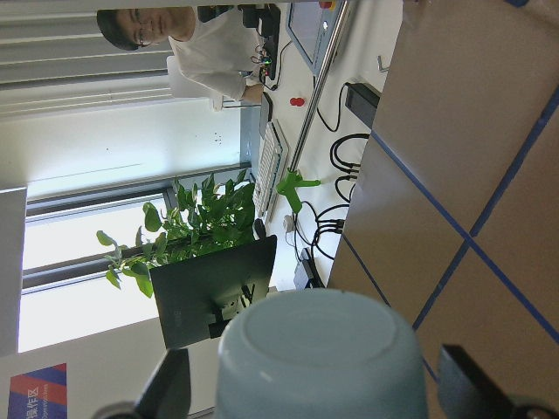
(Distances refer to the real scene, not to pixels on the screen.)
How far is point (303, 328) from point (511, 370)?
1.545 ft

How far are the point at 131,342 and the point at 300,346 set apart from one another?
2.67m

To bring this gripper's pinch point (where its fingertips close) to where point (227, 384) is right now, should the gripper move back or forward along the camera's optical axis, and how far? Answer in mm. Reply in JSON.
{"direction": "back", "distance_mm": 54}

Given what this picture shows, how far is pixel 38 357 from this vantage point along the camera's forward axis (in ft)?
7.72

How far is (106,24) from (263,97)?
51.3 centimetres

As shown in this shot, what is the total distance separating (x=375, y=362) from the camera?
99mm

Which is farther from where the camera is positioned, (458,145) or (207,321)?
(207,321)

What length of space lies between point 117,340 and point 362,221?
7.344ft

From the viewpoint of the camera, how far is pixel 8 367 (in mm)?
2287

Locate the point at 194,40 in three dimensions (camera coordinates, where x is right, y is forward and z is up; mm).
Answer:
(-304, 1422, 592)

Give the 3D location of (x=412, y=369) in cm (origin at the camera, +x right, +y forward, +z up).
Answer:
(3.3, 10.3, -4.1)

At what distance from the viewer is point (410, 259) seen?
0.62 m

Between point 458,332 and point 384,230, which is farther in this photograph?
point 384,230

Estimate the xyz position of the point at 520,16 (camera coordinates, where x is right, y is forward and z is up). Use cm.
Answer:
(22.3, 37.6, 18.1)

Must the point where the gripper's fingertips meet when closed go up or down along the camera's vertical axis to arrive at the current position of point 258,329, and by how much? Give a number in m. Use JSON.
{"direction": "up", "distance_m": 0.024}

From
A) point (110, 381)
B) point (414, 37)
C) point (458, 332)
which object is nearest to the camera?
point (414, 37)

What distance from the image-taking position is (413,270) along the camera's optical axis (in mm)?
612

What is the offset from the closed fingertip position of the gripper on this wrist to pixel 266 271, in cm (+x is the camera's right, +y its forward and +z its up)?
(-5.1, 94.7, -11.2)

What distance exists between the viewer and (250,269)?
1.07 metres

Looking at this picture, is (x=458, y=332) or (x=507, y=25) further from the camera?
(x=458, y=332)

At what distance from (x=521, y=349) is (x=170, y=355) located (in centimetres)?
45.1

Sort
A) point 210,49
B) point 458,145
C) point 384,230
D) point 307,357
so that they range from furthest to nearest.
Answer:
point 210,49 → point 384,230 → point 458,145 → point 307,357

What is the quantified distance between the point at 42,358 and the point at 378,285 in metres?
2.38

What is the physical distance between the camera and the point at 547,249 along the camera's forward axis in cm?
39.8

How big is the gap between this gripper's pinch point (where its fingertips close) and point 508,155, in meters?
0.36

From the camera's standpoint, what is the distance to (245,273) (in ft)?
3.51

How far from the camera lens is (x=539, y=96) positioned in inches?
14.74
